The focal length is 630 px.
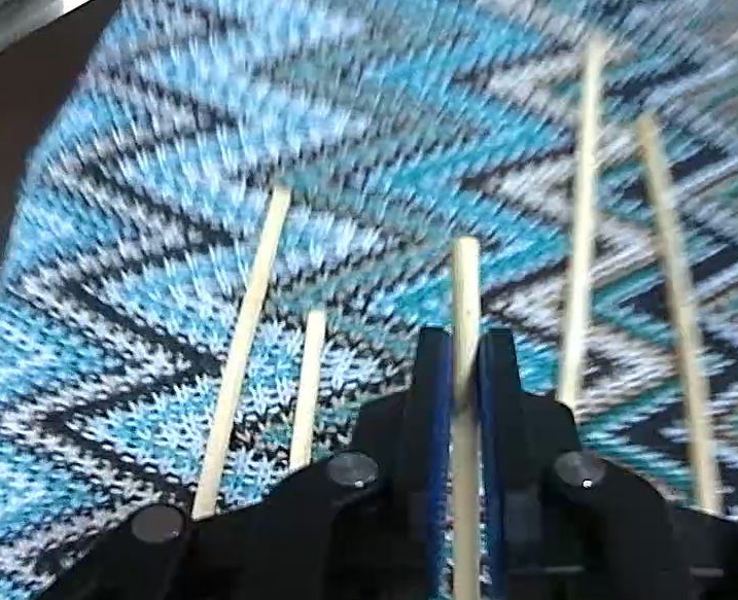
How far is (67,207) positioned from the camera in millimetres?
188

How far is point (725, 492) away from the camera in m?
0.183

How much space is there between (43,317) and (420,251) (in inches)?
4.76

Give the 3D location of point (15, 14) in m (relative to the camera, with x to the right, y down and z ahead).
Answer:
(-0.191, -0.135, 0.269)

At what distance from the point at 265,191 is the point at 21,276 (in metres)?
0.086

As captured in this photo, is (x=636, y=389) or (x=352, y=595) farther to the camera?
(x=636, y=389)

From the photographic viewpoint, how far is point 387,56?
0.211 meters

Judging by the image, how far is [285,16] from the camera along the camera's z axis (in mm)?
212

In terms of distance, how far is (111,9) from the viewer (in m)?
0.310

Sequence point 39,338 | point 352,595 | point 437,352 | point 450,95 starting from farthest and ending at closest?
point 450,95, point 39,338, point 437,352, point 352,595

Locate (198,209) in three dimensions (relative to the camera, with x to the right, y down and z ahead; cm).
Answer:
(-5.4, -2.7, 19.2)

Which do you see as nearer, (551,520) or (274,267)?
(551,520)

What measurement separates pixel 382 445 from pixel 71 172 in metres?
0.154

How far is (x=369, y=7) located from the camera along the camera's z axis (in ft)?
0.708

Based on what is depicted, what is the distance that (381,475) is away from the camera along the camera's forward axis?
0.084 m

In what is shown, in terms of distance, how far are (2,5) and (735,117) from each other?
354 millimetres

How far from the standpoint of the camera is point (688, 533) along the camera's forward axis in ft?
0.234
